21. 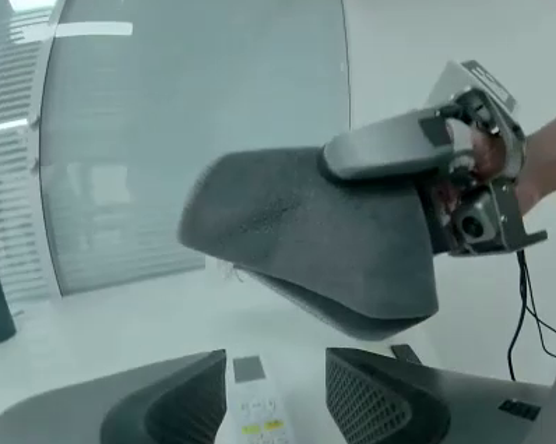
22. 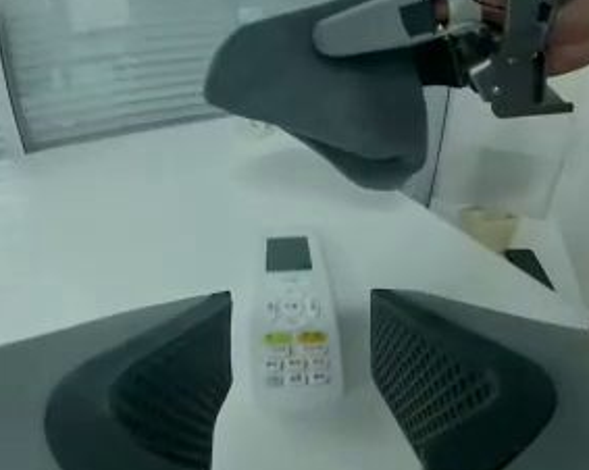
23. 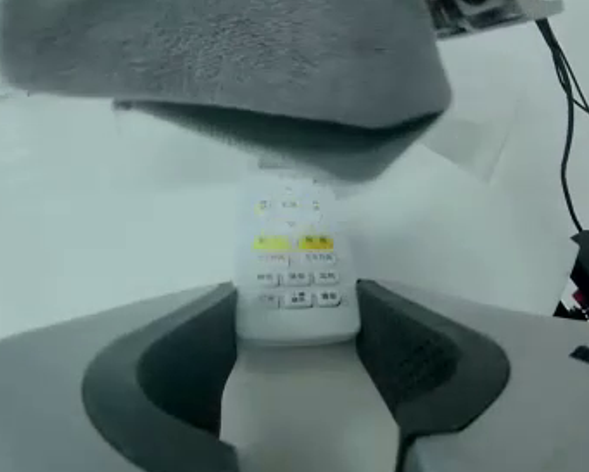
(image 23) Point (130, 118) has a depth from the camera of 24.7 cm.
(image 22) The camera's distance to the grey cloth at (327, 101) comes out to 19.6 cm.
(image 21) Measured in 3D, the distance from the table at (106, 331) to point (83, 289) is 27.2 cm.
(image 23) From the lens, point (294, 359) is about 10.9 cm away.
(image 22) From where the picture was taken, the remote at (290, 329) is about 18.4 cm away.
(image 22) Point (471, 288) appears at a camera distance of 23.1 cm.
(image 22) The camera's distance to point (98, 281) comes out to 24.4 cm.
